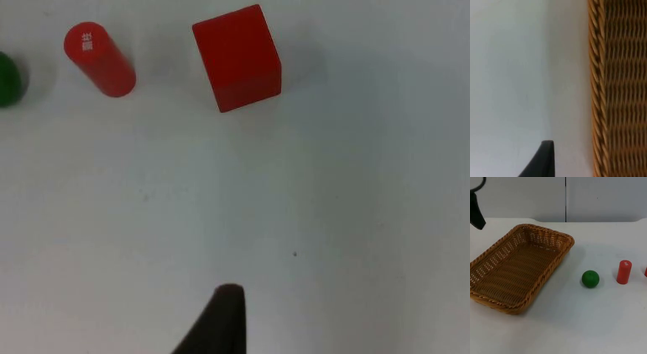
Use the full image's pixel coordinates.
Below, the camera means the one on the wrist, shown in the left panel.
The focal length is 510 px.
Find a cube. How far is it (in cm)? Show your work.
Location: (236, 58)
Edges: (225, 13), (254, 101)
Size in the image = √((254 − 225)² + (101 − 13)²) = 93 px
Real size ≈ 6.4 cm
Depth = focal length × real size / size in the image = 510 × 6.4 / 93 = 35.1 cm
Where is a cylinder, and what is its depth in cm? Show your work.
Location: (99, 59)
Edges: (85, 74), (116, 45)
Size in the image = √((116 − 85)² + (74 − 45)²) = 42 px
Real size ≈ 2.8 cm
Depth = focal length × real size / size in the image = 510 × 2.8 / 42 = 34.0 cm
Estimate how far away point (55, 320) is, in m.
0.347
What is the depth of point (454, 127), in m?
0.375
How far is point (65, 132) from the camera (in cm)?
38.1
